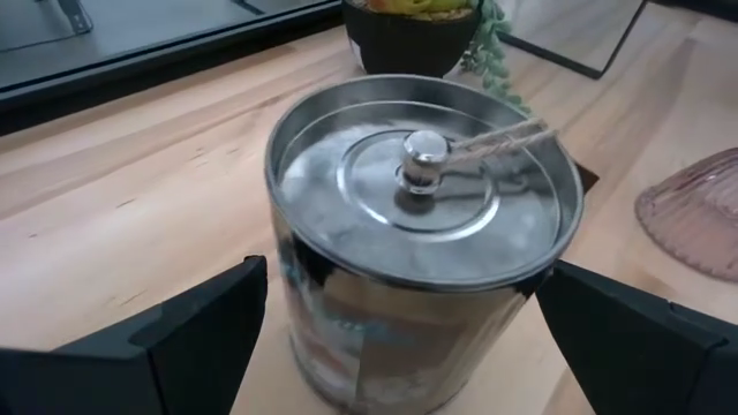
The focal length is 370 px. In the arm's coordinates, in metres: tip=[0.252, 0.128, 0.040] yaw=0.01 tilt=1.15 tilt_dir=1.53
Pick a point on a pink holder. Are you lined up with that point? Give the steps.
Pink holder: at (692, 219)
Where the gripper would land if lowered straight down: (406, 276)
Error right in the image ≈ 0.159 m
Error up in the image ≈ 0.069 m
Image right, in the arm's axes = (cos(yaw), sin(yaw)) = (cos(0.01), sin(0.01)) = (1.000, 0.010)
Image up, in the arm's axes = (-sin(yaw), cos(yaw)) = (-0.010, 1.000)
Move = error right × image right + error up × image up = 0.159 × (1.000, 0.010) + 0.069 × (-0.010, 1.000) = (0.158, 0.071) m
Target = tip + move = (0.252, 0.128) + (0.158, 0.071) = (0.410, 0.199) m
Distance to move = √(0.158² + 0.071²) = 0.173 m
Lined up (within 0.02 m)? 0.173 ≥ 0.02, so no
